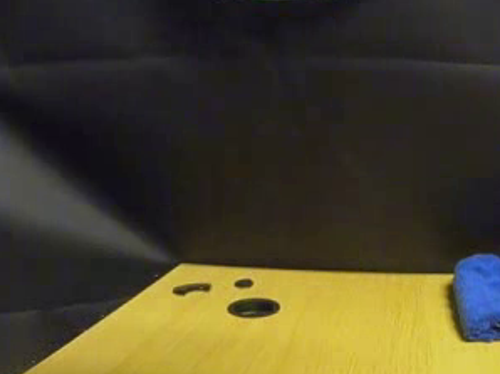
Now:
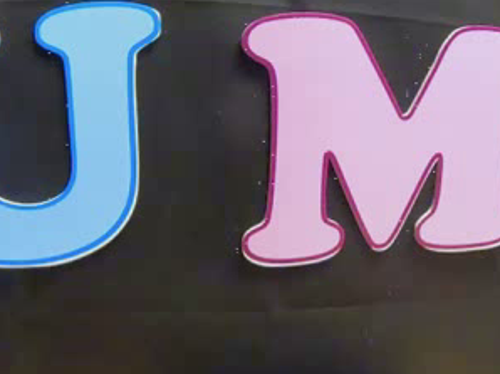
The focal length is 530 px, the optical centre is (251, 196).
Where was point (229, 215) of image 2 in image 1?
out of view
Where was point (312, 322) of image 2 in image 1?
out of view
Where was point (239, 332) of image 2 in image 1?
out of view
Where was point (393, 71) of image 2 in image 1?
out of view
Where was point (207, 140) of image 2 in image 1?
out of view
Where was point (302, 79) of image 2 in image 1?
out of view
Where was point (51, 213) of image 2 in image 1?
out of view
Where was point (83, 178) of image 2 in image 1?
out of view
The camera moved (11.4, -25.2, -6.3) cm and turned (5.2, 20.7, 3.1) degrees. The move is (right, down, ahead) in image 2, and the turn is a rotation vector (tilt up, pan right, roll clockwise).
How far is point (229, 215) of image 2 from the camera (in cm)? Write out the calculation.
Match in image 1: out of view, so can't triangulate
Depth by eye ≈ 56.9 cm
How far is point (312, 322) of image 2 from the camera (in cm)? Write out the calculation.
Match in image 1: out of view, so can't triangulate
Depth by eye ≈ 61.6 cm
